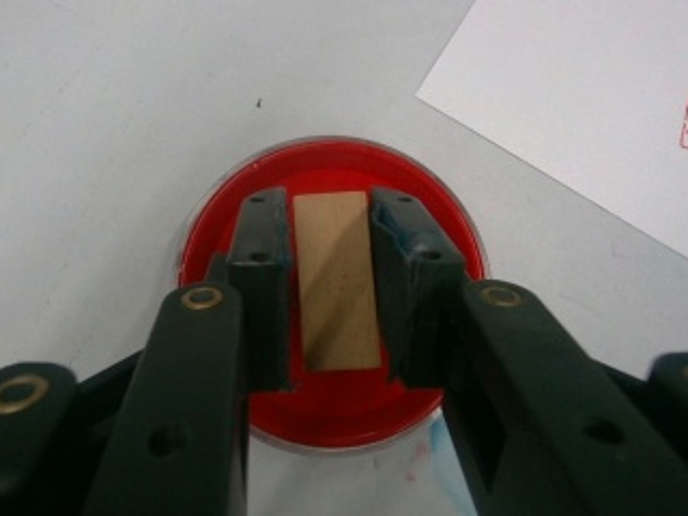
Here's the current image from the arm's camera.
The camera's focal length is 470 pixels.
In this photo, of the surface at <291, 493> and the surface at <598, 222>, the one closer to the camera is the surface at <291, 493>.
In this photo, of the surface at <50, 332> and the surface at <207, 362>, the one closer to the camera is the surface at <207, 362>.
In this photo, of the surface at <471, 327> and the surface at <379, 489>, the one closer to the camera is the surface at <471, 327>.
